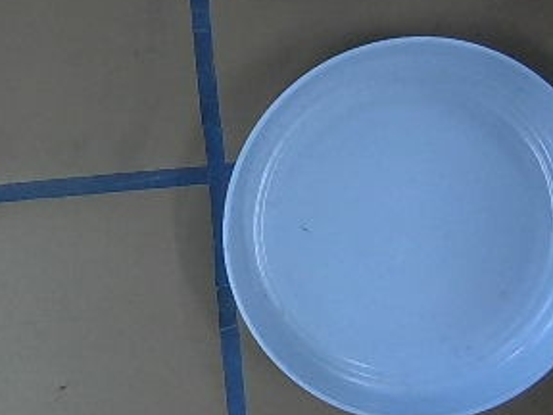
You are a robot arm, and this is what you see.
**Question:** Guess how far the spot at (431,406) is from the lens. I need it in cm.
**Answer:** Looks like 49.2 cm.

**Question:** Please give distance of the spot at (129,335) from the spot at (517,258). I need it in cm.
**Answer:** It comes to 21.3 cm.

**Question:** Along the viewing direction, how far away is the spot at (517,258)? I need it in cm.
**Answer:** Roughly 49.7 cm from the viewpoint.

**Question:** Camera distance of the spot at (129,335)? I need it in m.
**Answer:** The camera is 0.490 m from the spot at (129,335).

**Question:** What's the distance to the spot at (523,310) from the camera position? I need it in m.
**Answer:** 0.499 m or so.

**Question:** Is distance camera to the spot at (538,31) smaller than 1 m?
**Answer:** yes

